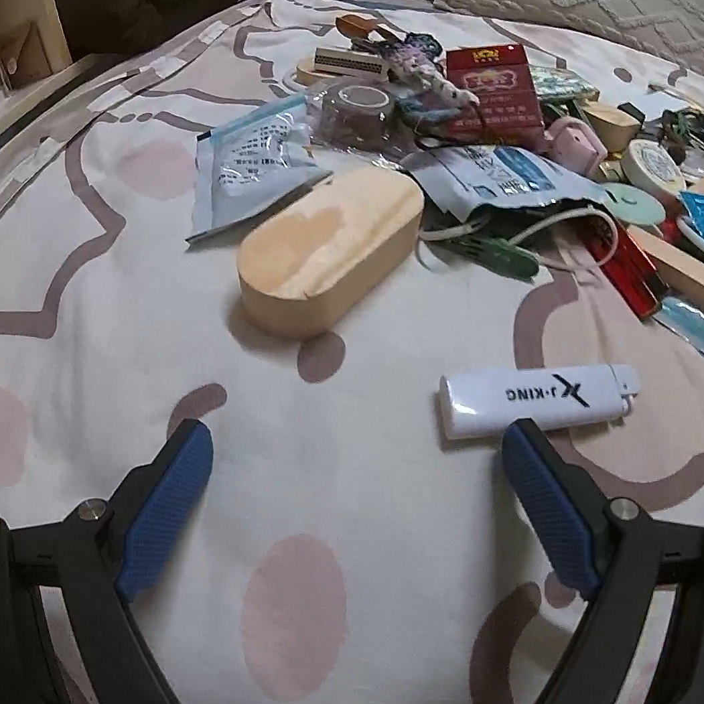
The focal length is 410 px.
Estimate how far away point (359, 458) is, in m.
0.114
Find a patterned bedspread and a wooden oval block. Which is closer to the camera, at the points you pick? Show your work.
Patterned bedspread: pixel (356, 569), depth ~ 9.3 cm
Wooden oval block: pixel (315, 257), depth ~ 13.4 cm
Compare the depths: 9.3 < 13.4
Closer to the camera: patterned bedspread
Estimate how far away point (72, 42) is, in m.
0.331
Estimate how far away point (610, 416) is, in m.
0.118
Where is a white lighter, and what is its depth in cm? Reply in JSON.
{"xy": [479, 402], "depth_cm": 11.8}
